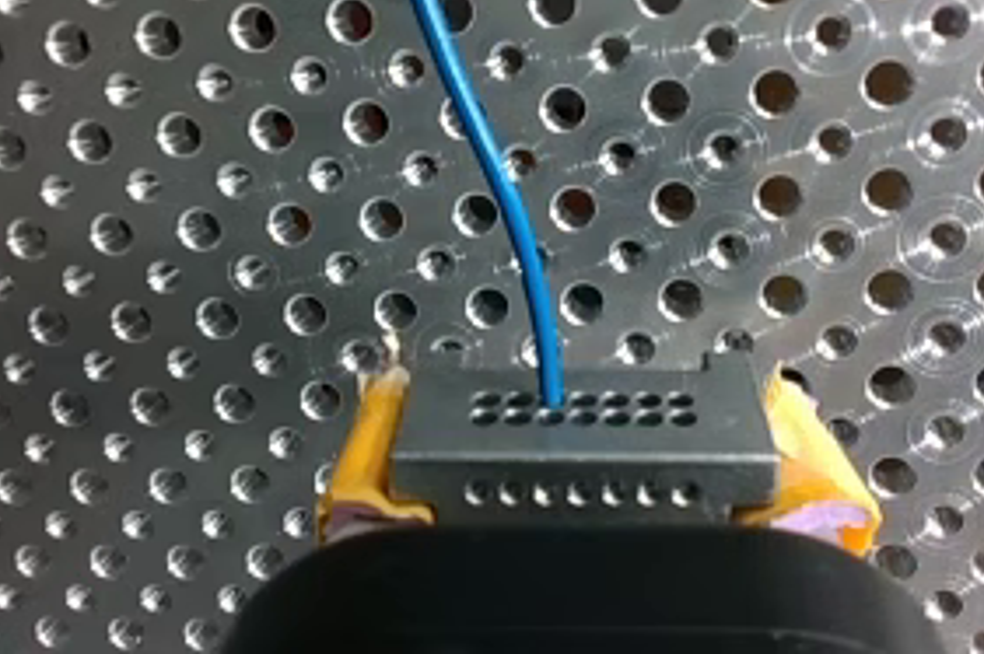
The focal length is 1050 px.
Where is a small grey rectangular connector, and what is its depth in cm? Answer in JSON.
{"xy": [653, 452], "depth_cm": 10.8}
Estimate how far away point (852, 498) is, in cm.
11.3
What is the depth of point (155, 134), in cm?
21.8
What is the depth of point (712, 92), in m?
0.20
